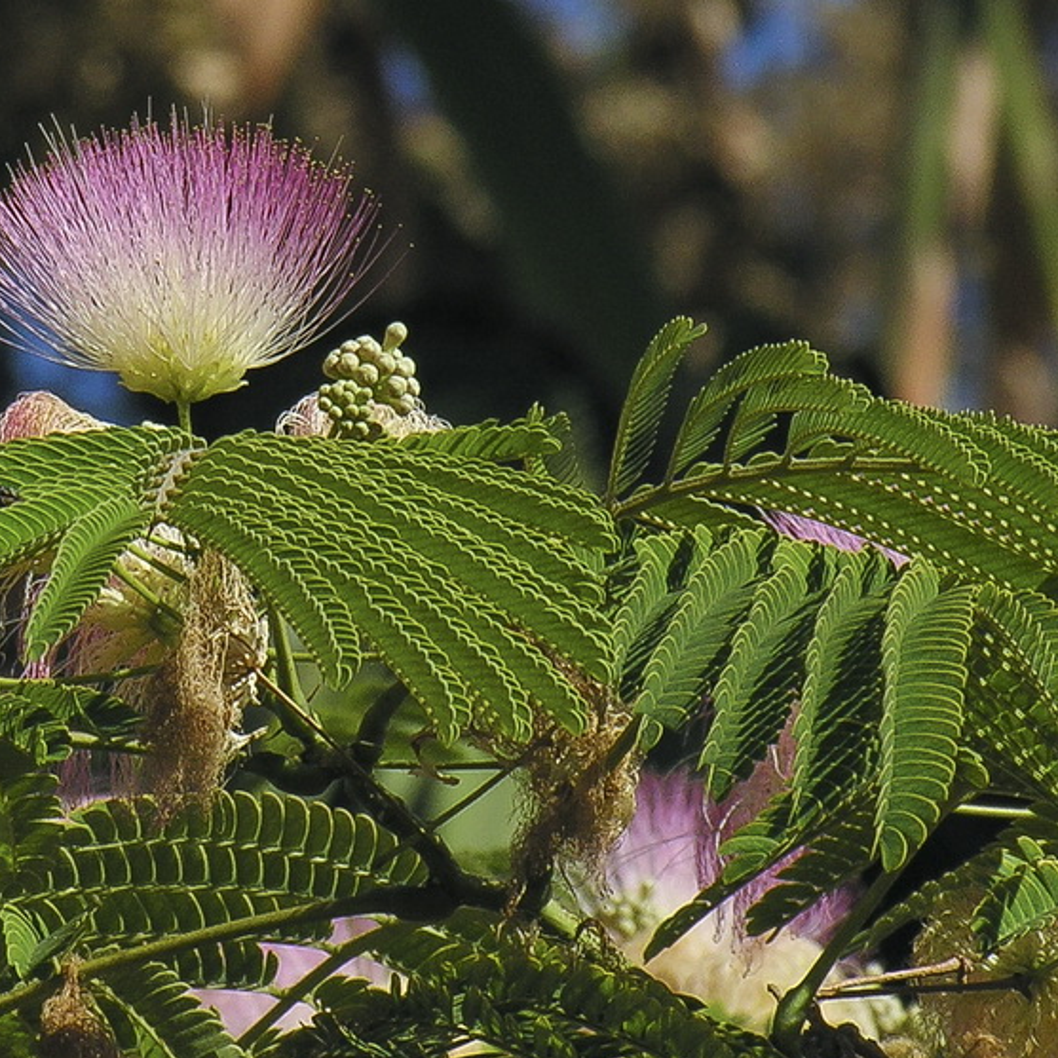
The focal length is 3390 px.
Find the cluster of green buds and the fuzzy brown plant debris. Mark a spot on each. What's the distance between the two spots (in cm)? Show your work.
Cluster of green buds: at (369, 384), depth ≈ 38.9 cm
Fuzzy brown plant debris: at (202, 686), depth ≈ 35.9 cm
Gap in the image plane ≈ 3.8 cm
Depth gap = 38.9 - 35.9 = 3.0 cm
Straight-line distance = sqrt(gap in the image plane^2 + depth gap^2) = sqrt(3.8^2 + 3.0^2) = 4.8 cm
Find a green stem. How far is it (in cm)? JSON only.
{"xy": [756, 475], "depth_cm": 38.5}
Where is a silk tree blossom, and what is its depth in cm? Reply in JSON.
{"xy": [168, 255], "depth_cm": 38.9}
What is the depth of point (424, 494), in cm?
34.7
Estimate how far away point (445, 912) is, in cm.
38.6
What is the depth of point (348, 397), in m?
0.384
